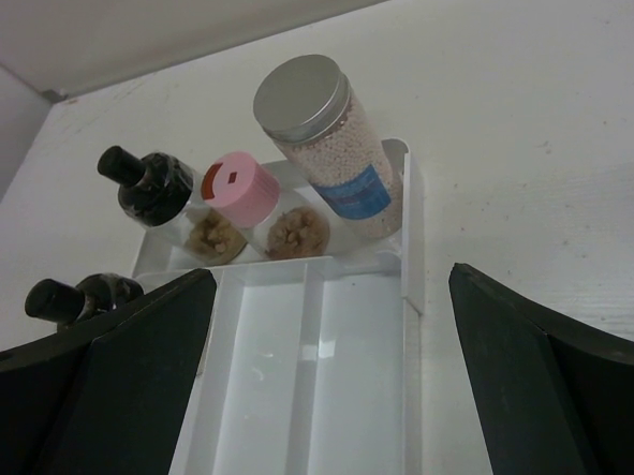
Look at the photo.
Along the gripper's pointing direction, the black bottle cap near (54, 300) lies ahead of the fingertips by 47 mm.
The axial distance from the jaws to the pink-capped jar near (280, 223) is 125 mm.
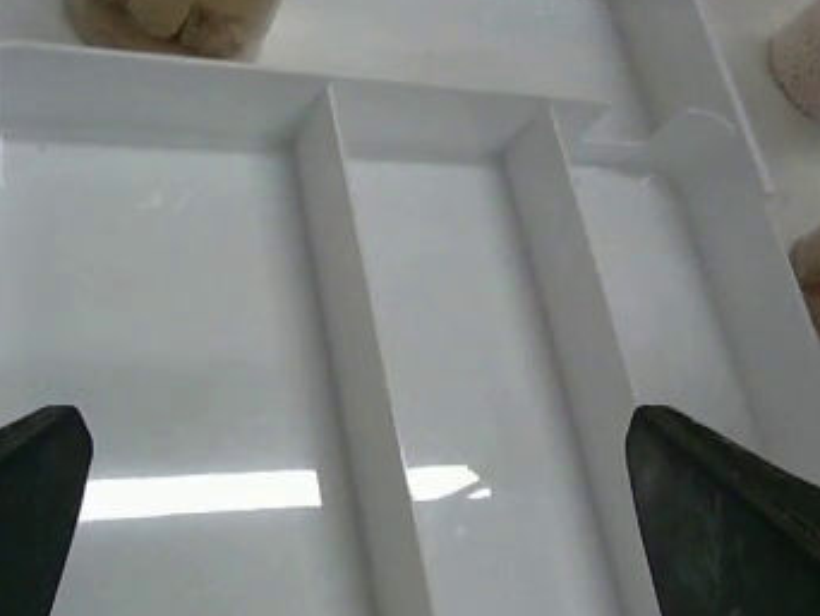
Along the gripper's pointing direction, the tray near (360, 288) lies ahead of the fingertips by 91 mm.
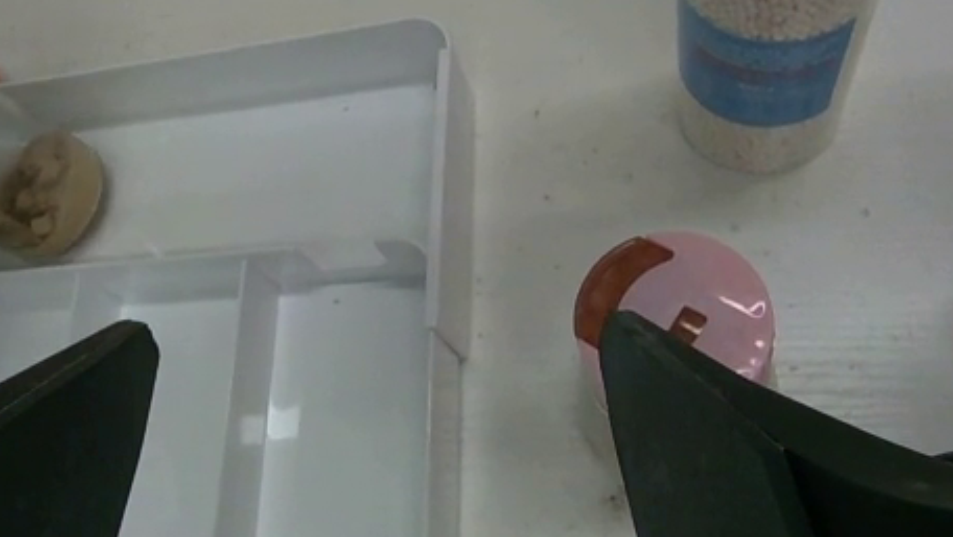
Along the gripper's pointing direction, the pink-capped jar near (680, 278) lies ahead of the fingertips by 38 mm.
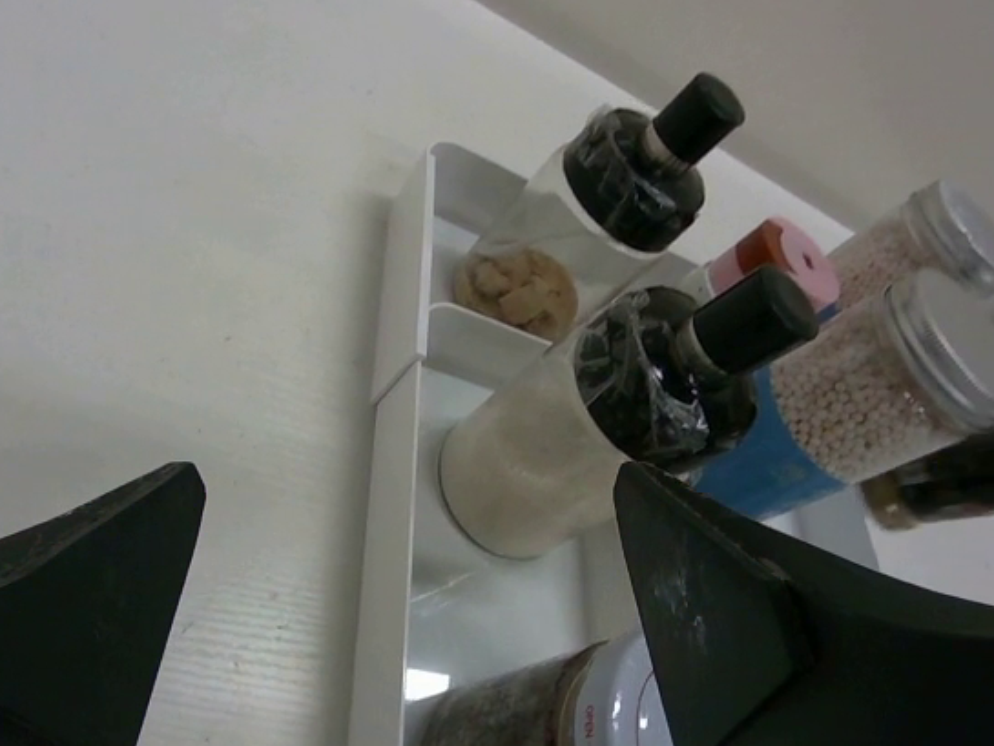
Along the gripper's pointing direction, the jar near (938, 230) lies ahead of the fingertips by 170 mm.
